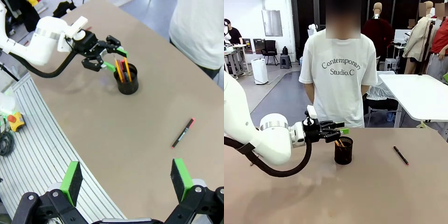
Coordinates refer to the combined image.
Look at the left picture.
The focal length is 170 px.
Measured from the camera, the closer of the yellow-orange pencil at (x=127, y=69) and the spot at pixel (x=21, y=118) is the yellow-orange pencil at (x=127, y=69).
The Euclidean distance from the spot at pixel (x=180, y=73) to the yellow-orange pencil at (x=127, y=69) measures 229 mm.
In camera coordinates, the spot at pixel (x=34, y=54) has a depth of 520 mm.
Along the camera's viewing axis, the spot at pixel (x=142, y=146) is 579 mm out.
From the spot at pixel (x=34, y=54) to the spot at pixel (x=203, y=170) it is 711 mm.
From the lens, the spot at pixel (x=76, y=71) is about 736 mm away.
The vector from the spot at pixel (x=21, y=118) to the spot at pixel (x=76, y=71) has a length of 422 mm.
